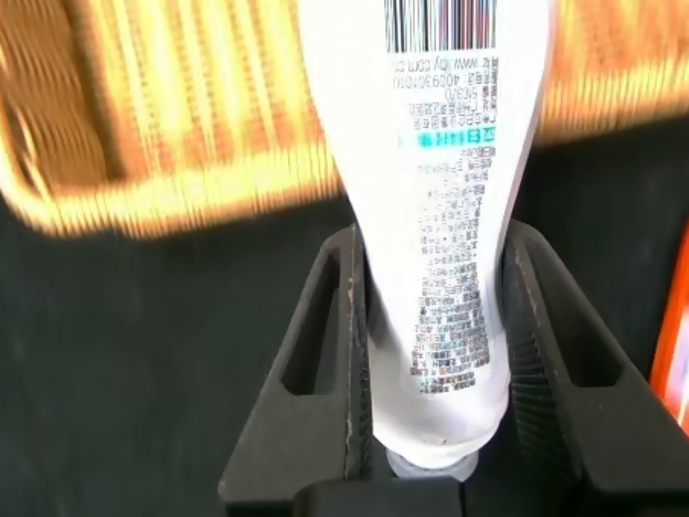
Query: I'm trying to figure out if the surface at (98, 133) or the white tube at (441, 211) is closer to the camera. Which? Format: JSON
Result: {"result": "white tube at (441, 211)"}
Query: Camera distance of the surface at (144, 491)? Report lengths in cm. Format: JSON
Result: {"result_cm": 27.3}
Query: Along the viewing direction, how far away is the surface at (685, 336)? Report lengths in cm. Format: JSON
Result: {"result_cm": 21.9}
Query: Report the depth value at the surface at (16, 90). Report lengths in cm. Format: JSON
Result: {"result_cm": 20.9}
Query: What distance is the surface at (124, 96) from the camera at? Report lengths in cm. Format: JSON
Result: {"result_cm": 26.1}
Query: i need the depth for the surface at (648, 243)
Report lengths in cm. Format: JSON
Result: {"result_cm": 24.1}
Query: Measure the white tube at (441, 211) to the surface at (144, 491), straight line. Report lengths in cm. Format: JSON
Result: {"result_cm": 25.3}
